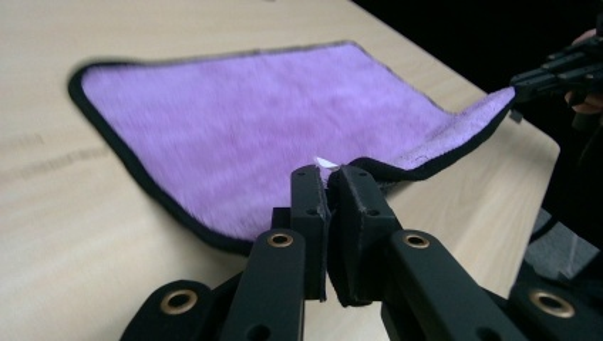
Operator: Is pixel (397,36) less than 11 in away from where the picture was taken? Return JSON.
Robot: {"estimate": false}
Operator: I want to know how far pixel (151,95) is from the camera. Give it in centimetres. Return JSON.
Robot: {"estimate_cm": 25.7}
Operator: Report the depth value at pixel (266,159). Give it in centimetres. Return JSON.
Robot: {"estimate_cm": 25.3}
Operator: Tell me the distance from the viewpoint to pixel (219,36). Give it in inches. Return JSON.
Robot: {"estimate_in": 14.5}
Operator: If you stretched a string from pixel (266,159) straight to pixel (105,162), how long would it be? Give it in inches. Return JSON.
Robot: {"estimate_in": 4.4}
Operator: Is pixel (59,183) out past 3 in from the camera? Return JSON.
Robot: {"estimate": true}
